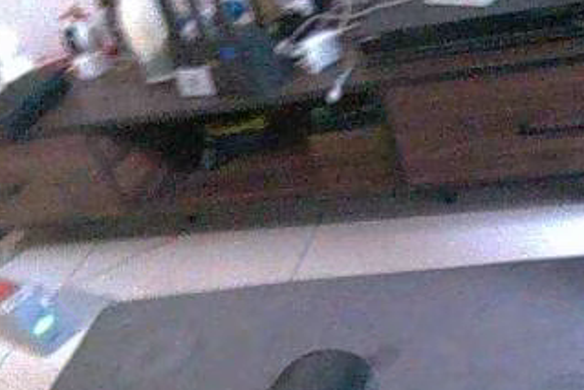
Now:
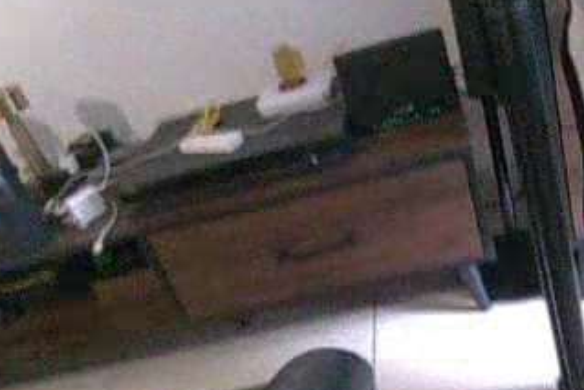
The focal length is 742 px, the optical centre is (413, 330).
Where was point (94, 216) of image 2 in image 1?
[329, 62]
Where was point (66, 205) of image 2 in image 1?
[302, 47]
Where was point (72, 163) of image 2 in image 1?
[306, 5]
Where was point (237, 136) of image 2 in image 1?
out of view
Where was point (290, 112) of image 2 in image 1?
out of view
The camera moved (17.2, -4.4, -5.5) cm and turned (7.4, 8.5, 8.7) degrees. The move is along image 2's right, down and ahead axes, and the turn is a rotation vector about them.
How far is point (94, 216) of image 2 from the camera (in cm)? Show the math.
In image 1: (329, 62)
Lens distortion: small
Corrected for the turn = (329, 62) rotated by (-7.4, -8.5, -8.7) degrees = (188, 183)
Parallax in x = 188 - 94 = 94 px
Pixels from centre = 188 - 413 = -225 px
Depth = (focal length · move right - pixels from centre · move ahead) / parallax = (742 · 17.2 - (-225) · (-5.5)) / 94 = (12762.4 - 1237.5) / 94 = 11524.9 / 94 = 122.6 cm
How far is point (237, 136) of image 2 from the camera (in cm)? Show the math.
In image 1: out of view, so can't triangulate
Depth by eye ≈ 121.3 cm
